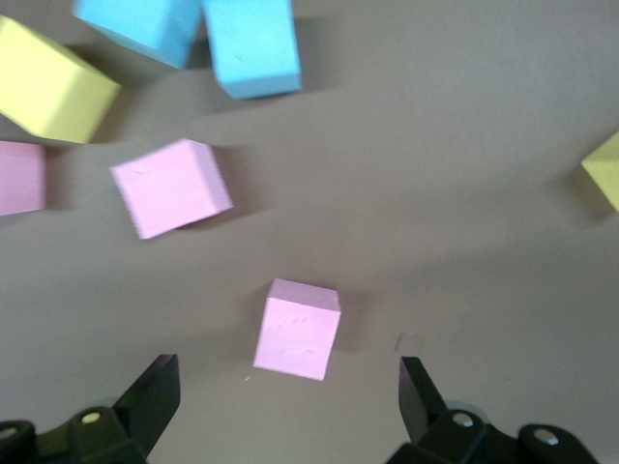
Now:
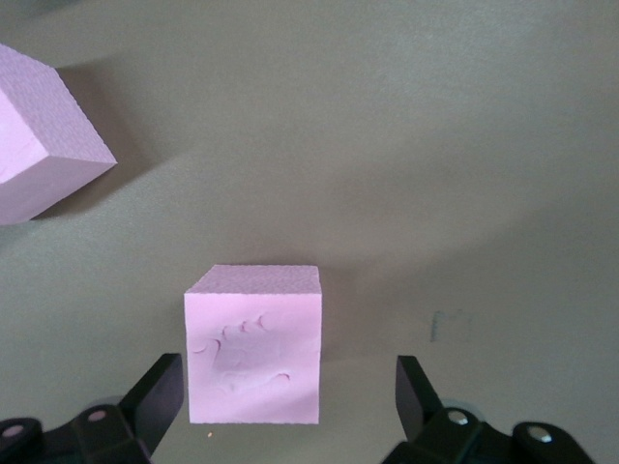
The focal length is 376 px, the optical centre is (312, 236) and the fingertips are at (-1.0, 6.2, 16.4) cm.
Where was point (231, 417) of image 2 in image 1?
[277, 367]
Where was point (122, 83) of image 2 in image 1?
[247, 161]
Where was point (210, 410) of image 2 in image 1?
[266, 361]
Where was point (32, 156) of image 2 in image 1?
[208, 212]
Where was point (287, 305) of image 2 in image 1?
[321, 315]
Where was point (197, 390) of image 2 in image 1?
[263, 349]
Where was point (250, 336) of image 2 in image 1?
[298, 326]
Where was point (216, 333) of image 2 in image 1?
[280, 321]
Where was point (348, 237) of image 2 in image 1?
[357, 277]
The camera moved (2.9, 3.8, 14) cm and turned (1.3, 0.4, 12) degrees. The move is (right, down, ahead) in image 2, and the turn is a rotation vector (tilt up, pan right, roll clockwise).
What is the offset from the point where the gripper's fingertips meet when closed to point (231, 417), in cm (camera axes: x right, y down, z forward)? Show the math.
Match in image 1: (277, 367)
Lens distortion: small
Without the rotation = (277, 367) rotated by (-1.3, -0.4, -12) degrees = (303, 381)
Shift in x = 303 - 231 = 72 px
Pixels from centre = 303 - 312 = -9 px
Depth = (focal length * move right - pixels from centre * move ahead) / shift = (376 * 2.9 - (-9) * 14) / 72 = (1090.4 - (-126)) / 72 = 1216.4 / 72 = 16.9 cm
Right of the camera = (x - centre x) * depth / focal length = (231 - 312) * 16.9 / 376 = -3.6 cm
Down from the camera = (y - centre y) * depth / focal length = (417 - 236) * 16.9 / 376 = 8.1 cm
From the fingertips = (right, down, depth) - fingertips = (-3.6, 8.1, 16.9) - (-1.0, 6.2, 16.4) = (-2.6, 1.9, 0.5) cm
If I closed now, would that point be between the fingertips? no
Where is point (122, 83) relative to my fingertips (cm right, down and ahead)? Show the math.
Match in image 1: (247, 161)
Lens distortion: small
Without the rotation = (247, 161) rotated by (-1.3, -0.4, -12) degrees = (231, 185)
Shift in x = 231 - 122 = 109 px
Pixels from centre = 231 - 312 = -81 px
Depth = (focal length * move right - pixels from centre * move ahead) / shift = (376 * 2.9 - (-81) * 14) / 109 = (1090.4 - (-1134)) / 109 = 2224.4 / 109 = 20.4 cm
Right of the camera = (x - centre x) * depth / focal length = (122 - 312) * 20.4 / 376 = -10.3 cm
Down from the camera = (y - centre y) * depth / focal length = (83 - 236) * 20.4 / 376 = -8.3 cm
From the fingertips = (right, down, depth) - fingertips = (-10.3, -8.3, 20.4) - (-1.0, 6.2, 16.4) = (-9.3, -14.5, 4.0) cm
If I closed now, would that point be between the fingertips? no
